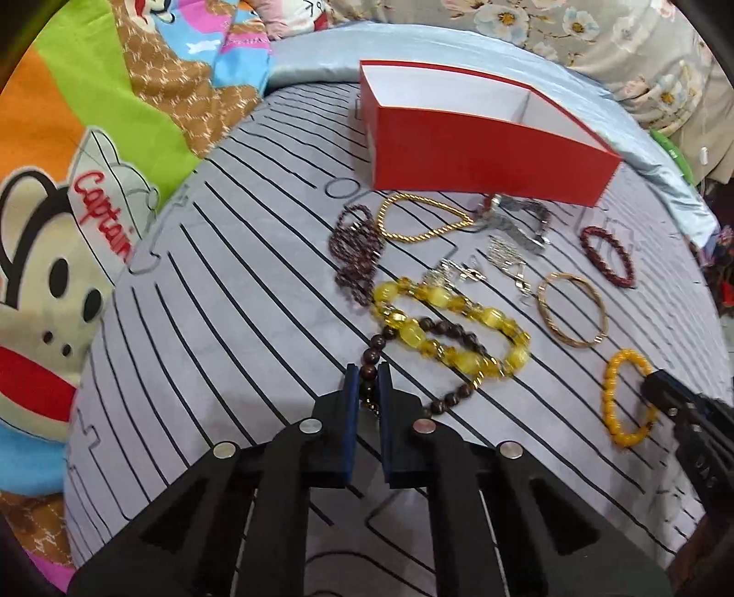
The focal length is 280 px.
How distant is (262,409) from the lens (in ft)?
0.385

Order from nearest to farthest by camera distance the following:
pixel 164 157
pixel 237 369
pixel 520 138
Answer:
pixel 237 369 → pixel 520 138 → pixel 164 157

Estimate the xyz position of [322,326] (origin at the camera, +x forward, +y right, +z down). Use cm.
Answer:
(14.0, -2.3, 1.4)

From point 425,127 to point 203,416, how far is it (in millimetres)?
204

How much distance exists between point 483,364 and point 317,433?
0.090 meters

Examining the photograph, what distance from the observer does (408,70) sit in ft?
0.793

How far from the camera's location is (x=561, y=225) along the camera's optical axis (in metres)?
0.187

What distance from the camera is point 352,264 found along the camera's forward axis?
0.156 meters

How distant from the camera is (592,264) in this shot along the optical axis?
0.169 m

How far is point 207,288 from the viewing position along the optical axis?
0.148 metres

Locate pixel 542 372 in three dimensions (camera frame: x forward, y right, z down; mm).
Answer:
(129, 96, 40)

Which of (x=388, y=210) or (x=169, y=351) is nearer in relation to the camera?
(x=169, y=351)

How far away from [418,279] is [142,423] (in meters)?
0.176

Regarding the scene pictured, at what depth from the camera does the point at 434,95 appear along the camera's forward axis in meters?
0.270

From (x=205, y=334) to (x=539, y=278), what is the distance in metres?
0.205

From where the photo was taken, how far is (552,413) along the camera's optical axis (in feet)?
0.381

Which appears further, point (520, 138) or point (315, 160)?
point (315, 160)
